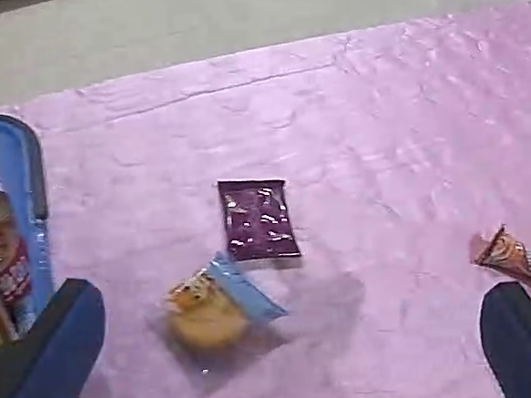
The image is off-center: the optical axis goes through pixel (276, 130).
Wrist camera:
quick one: x, y, z of the purple foil wrapper from the camera in cm? axes x right, y down, z forward. (-2.2, 6.4, 41.0)
